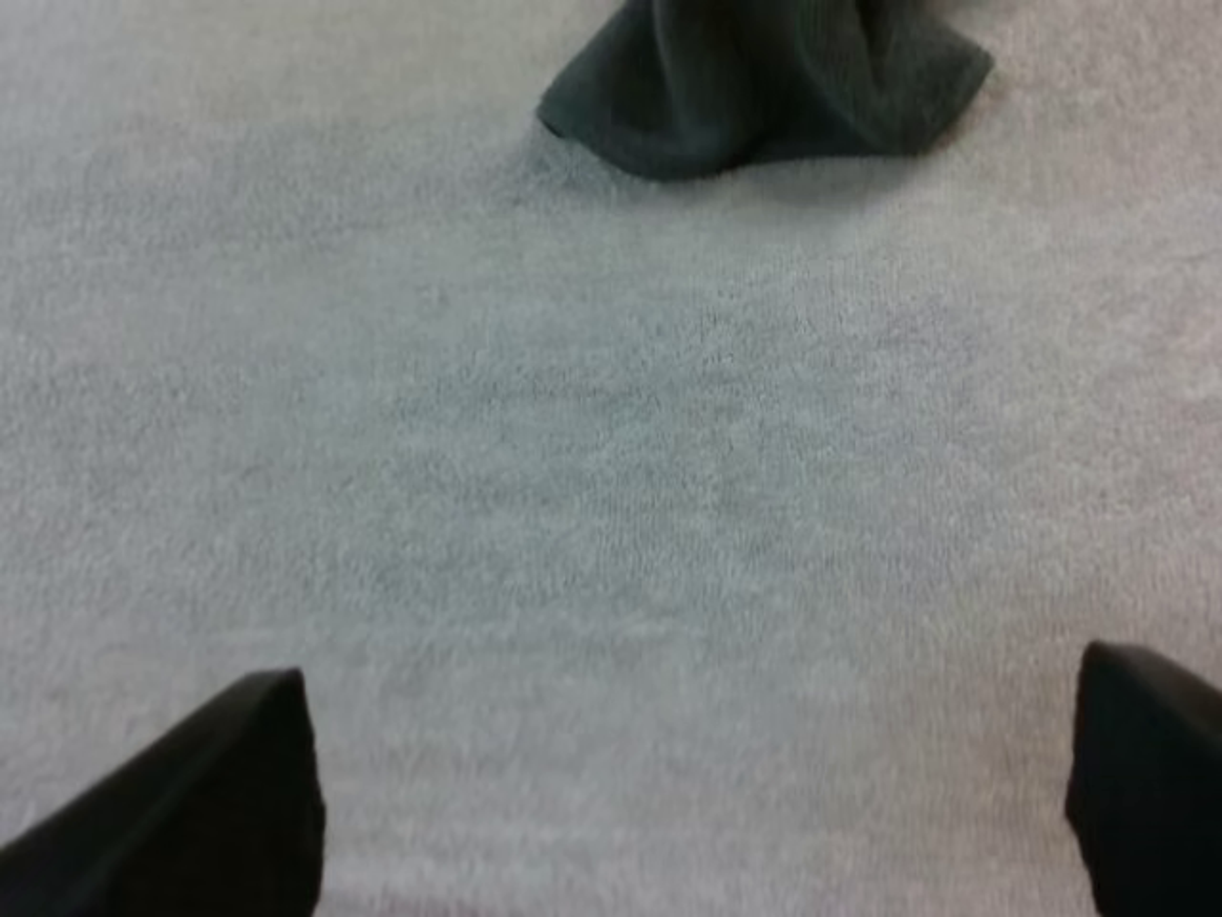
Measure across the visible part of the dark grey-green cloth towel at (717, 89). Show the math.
Real size ≈ 15.5 cm
Edge pixels: (548, 89), (978, 89)
Size in the image = 978 - 548 = 430 px
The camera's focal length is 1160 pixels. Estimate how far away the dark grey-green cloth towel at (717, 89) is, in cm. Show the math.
Distance from the camera = focal length × real size / size in the image = 1160 × 15.5 / 430 = 41.8 cm
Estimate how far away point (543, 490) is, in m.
0.41
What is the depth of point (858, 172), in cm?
41.9
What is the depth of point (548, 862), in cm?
36.5
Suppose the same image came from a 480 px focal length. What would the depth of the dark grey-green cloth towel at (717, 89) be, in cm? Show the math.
Distance from the camera = focal length × real size / size in the image = 480 × 15.5 / 430 = 17.3 cm
